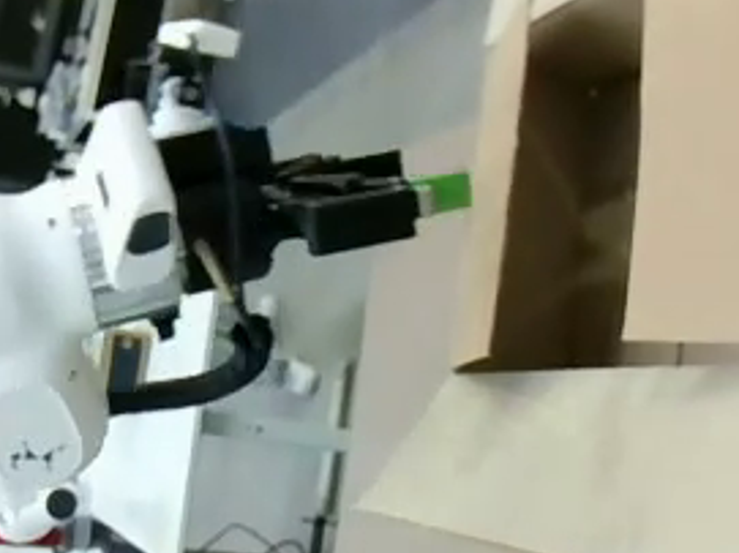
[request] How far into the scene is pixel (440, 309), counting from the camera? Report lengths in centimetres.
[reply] 95.2 centimetres.
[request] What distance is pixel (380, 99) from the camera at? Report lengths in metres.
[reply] Pixel (380, 99) sits about 3.222 metres away.
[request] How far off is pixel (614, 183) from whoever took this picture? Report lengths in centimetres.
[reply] About 73.1 centimetres.
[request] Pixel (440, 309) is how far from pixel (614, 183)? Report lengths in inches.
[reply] Approximately 10.6 inches.
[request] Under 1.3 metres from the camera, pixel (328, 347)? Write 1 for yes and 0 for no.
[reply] 0
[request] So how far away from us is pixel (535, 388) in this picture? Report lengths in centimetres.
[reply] Somewhere near 61.0 centimetres.
